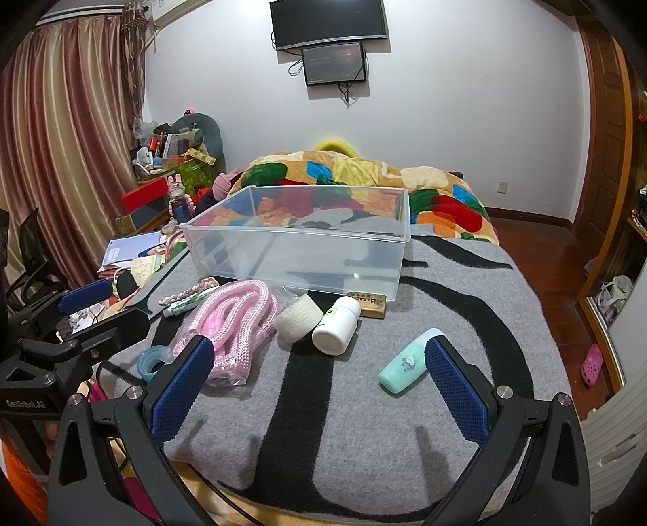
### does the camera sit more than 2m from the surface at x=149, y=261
No.

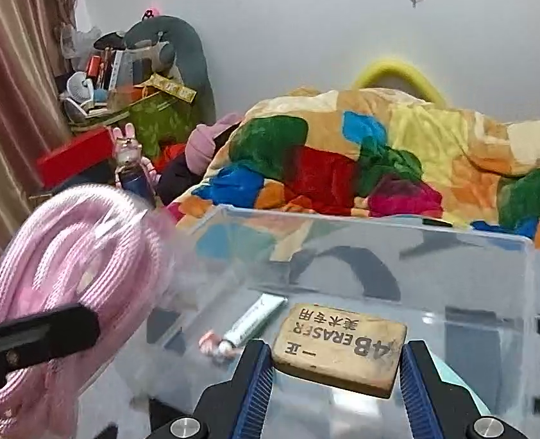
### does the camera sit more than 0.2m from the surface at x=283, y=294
Yes.

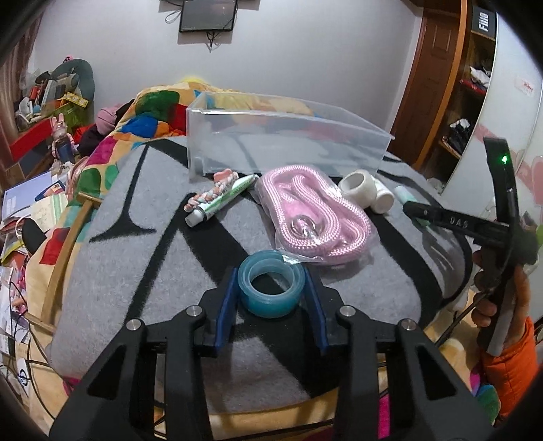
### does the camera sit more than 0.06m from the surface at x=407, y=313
Yes.

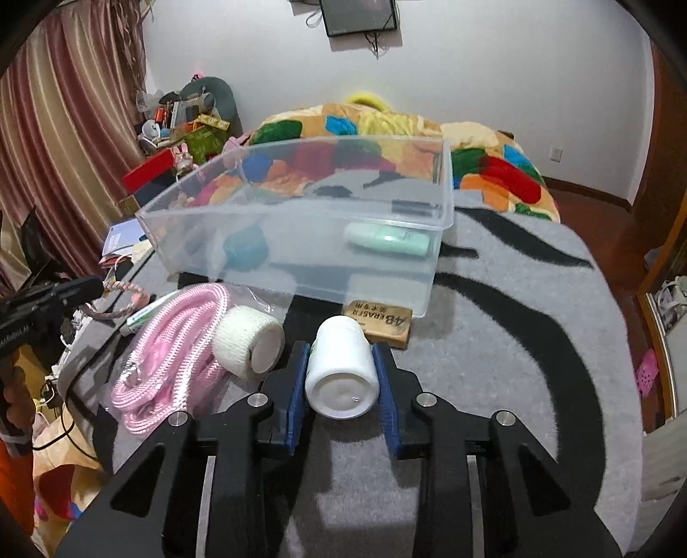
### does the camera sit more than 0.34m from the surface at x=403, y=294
No.

